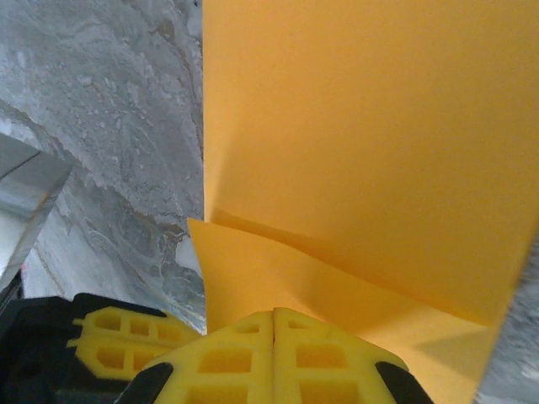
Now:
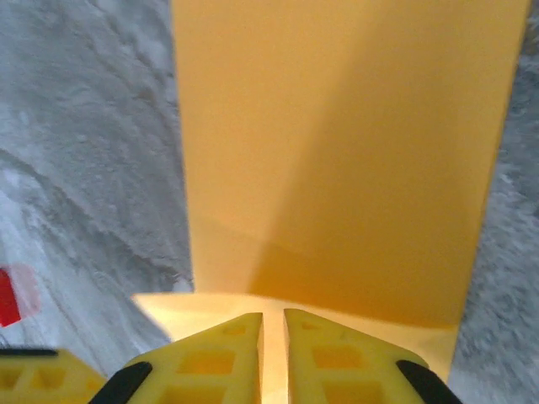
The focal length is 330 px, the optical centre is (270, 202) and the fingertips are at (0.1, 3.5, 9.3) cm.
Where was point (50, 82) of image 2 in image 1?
[53, 16]
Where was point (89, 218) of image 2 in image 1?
[88, 172]
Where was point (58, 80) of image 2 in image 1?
[62, 14]
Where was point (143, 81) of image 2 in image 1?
[163, 12]
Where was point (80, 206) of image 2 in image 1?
[78, 159]
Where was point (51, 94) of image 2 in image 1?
[54, 31]
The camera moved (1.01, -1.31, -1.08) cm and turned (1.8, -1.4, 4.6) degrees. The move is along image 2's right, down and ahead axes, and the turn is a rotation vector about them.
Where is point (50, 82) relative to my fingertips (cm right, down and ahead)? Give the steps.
Same point in image 1: (53, 16)
Lens distortion: small
With the camera's turn undone = (53, 16) rotated by (-1.8, 1.4, -4.6) degrees = (54, 49)
Disparity in y = 49 - 82 = -33 px
Pixels from centre = 49 - 202 = -153 px
Depth = (focal length * move down - pixels from centre * move ahead) / disparity = (330 * (-1.31) - (-153) * (-1.08)) / (-33) = (-432.3 - 165.24) / (-33) = -597.54 / (-33) = 18.1 cm
Right of the camera: about -12.3 cm
Down from the camera: about -6.7 cm
Offset = (right, down, depth) - fingertips = (-12.3, -6.7, 18.1) - (0.1, 3.5, 9.3) = (-12.4, -10.2, 8.8) cm
Would the fingertips close on that exact spot? no
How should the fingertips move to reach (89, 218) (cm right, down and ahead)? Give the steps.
Same point in image 1: (88, 172)
Lens distortion: small
With the camera's turn undone = (88, 172) rotated by (-1.8, 1.4, -4.6) degrees = (97, 197)
Disparity in y = 197 - 218 = -21 px
Pixels from centre = 197 - 202 = -5 px
Depth = (focal length * move down - pixels from centre * move ahead) / disparity = (330 * (-1.31) - (-5) * (-1.08)) / (-21) = (-432.3 - 5.4) / (-21) = -437.7 / (-21) = 20.8 cm
Right of the camera = (x - centre x) * depth / focal length = (89 - 270) * 20.8 / 330 = -11.4 cm
Down from the camera = (y - centre y) * depth / focal length = (218 - 202) * 20.8 / 330 = 1.0 cm
Offset = (right, down, depth) - fingertips = (-11.4, 1.0, 20.8) - (0.1, 3.5, 9.3) = (-11.5, -2.5, 11.5) cm
Would the fingertips close on that exact spot? no
